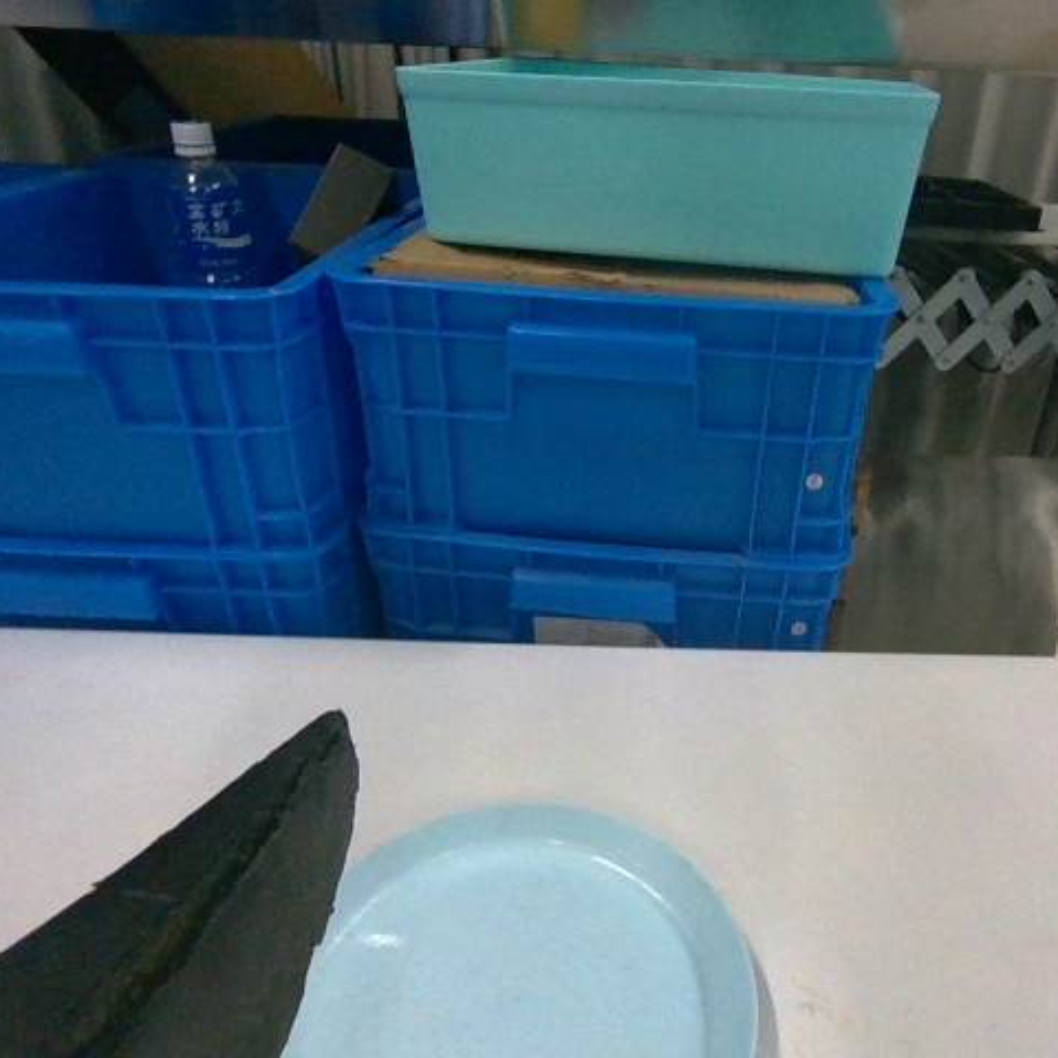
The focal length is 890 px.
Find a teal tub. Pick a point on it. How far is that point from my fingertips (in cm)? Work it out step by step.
Where the fingertips would meet: at (717, 748), depth ≈ 10.1 cm
Teal tub: at (662, 157), depth ≈ 51.0 cm
Forward = object depth − fingertip depth = 51.0 − 10.1 = 40.9 cm
Right of the fingertips ≈ 0.5 cm
Down from the fingertips ≈ -24.9 cm
Total distance = √(forward² + right² + down²) = √(40.9² + 0.5² + (-24.9)²) = 47.9 cm
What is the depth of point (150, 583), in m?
0.531
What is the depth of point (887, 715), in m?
0.498
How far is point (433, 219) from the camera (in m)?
0.557
